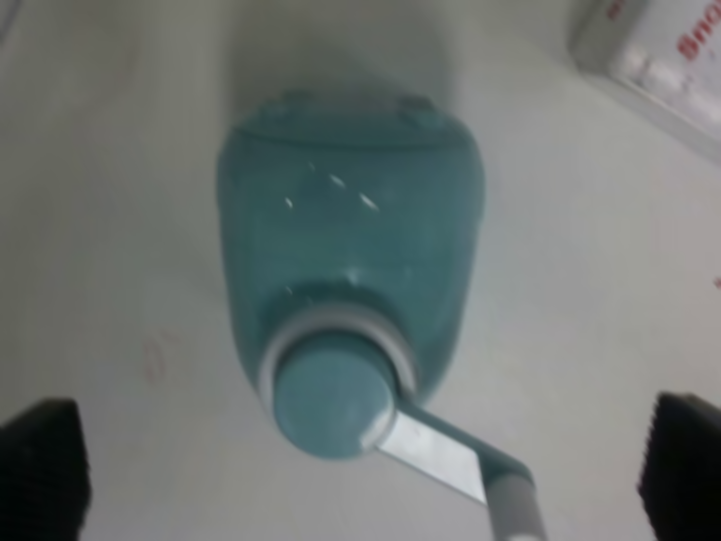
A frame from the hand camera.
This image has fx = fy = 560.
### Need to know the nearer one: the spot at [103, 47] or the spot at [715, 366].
The spot at [103, 47].

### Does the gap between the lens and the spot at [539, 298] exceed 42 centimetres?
Nope.

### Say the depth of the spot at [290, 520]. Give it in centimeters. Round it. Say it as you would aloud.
Twenty-six centimetres.

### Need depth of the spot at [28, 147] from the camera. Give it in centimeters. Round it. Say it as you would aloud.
Twenty-one centimetres.

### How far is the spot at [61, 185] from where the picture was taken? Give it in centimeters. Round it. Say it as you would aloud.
Twenty-two centimetres.

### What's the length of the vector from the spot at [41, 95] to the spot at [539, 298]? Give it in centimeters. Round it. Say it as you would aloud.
Twenty centimetres.

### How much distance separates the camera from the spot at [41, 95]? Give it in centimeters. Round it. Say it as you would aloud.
Twenty-one centimetres.

